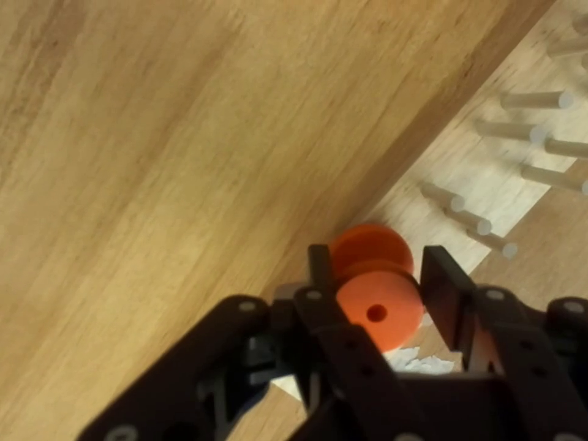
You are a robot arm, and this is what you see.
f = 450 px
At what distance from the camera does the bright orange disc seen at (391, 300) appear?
16.2 centimetres
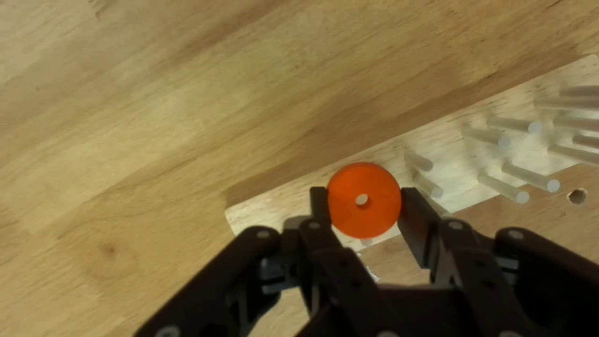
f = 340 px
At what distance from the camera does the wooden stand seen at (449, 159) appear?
19.1 centimetres
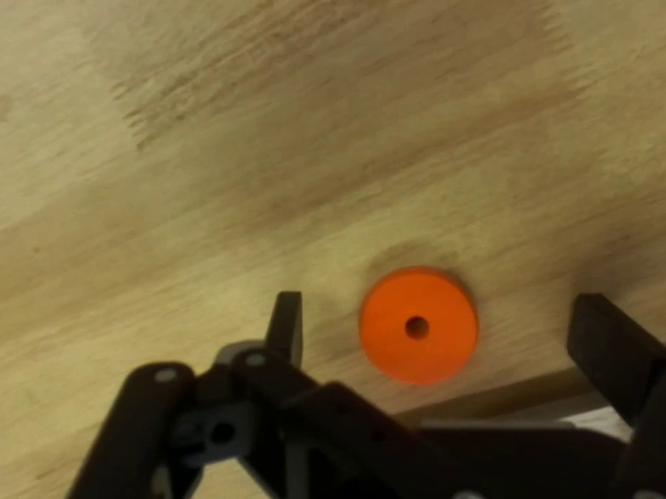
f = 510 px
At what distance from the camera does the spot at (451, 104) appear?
15.3 centimetres
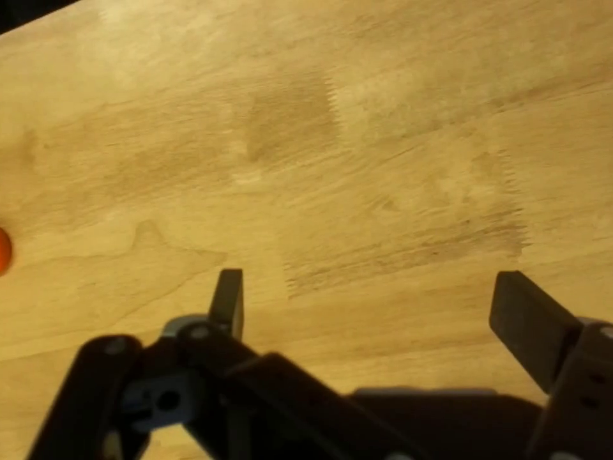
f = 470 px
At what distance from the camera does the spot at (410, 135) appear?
26.3 centimetres
